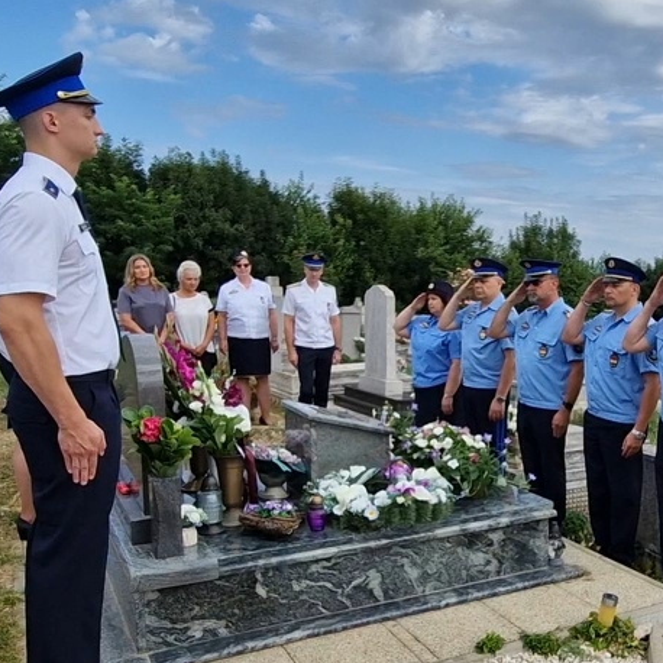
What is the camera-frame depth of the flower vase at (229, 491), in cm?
356.6
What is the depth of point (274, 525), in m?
3.297
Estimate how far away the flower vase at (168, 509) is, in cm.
305.7
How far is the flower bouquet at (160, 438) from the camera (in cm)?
300.4
